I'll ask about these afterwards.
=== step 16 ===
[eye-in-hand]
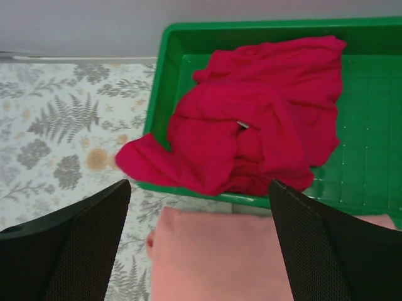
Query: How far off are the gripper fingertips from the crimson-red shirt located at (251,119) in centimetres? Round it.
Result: 18 cm
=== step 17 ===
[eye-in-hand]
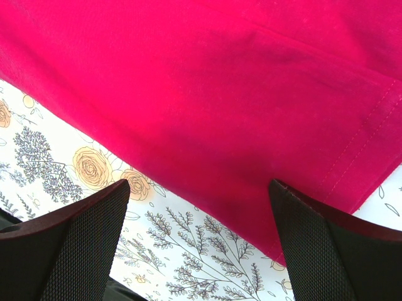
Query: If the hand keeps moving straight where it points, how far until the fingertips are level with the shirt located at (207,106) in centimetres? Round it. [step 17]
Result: 4 cm
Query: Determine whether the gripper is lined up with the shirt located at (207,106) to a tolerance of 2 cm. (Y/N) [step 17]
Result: N
